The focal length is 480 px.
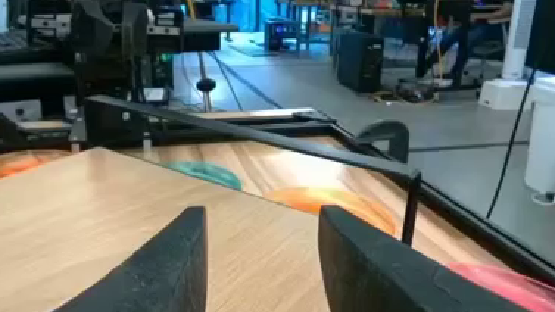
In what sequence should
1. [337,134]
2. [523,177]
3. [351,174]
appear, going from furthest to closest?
[523,177]
[337,134]
[351,174]

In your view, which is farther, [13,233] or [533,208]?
[533,208]

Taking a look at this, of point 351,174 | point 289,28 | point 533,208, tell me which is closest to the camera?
point 351,174

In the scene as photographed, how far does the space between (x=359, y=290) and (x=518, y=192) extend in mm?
3095

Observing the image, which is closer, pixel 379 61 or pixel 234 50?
pixel 379 61

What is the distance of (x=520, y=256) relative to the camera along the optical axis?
1.529 ft

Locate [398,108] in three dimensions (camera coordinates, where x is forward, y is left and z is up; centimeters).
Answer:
(452.6, -109.0, 44.3)

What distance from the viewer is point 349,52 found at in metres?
5.114

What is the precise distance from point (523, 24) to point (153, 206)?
16.503 ft

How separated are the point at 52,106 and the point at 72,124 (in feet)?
0.796

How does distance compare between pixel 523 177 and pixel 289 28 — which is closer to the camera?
pixel 523 177

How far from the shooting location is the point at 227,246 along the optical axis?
19.5 cm

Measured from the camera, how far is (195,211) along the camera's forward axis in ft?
0.330

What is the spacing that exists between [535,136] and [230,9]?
378.0cm

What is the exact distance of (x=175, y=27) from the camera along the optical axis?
0.581 metres

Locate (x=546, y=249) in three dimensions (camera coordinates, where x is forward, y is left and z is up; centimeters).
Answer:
(226.0, -117.9, -41.0)

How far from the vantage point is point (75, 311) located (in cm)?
6.0

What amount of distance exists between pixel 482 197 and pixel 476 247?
2441 mm

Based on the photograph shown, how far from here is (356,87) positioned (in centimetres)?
501.6

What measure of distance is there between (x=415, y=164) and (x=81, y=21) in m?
2.914

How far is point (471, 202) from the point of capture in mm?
2693

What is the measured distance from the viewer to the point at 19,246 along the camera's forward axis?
0.595ft

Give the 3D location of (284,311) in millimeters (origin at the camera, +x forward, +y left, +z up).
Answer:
(160, -2, -51)
